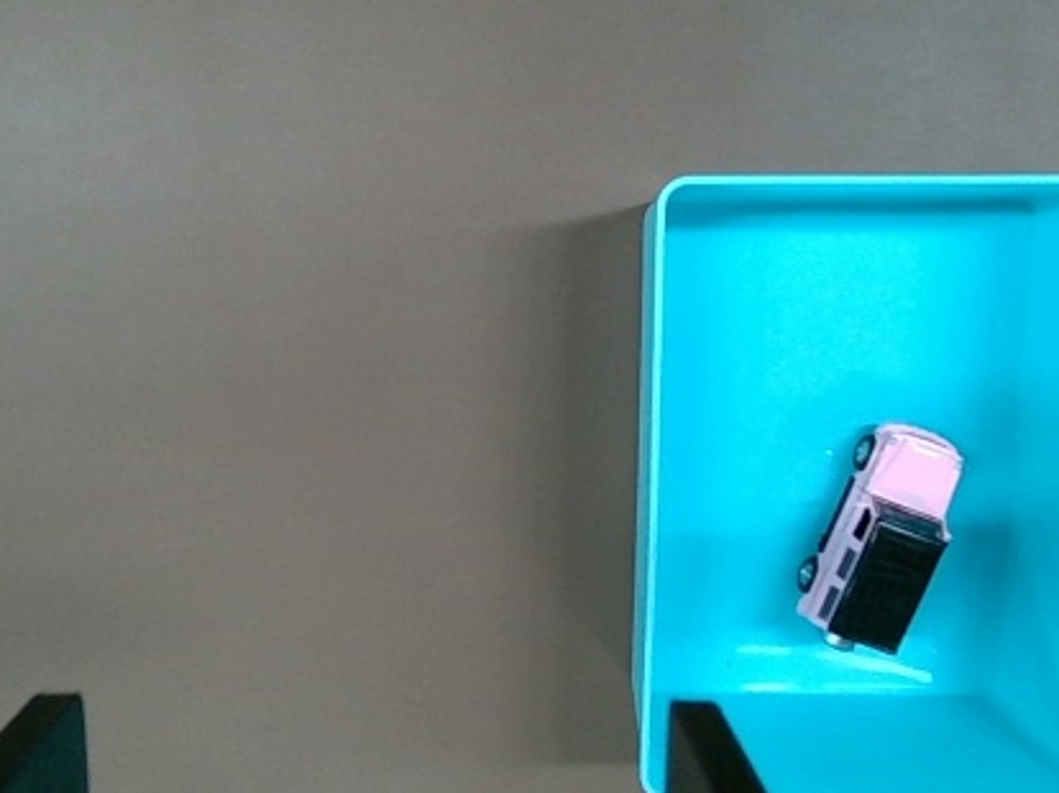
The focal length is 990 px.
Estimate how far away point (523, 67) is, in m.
0.549
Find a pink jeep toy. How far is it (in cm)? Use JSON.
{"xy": [863, 587], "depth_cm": 53.4}
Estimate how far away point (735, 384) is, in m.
0.569
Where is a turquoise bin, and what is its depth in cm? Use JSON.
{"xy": [983, 308], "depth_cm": 55.6}
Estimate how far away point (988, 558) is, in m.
0.576
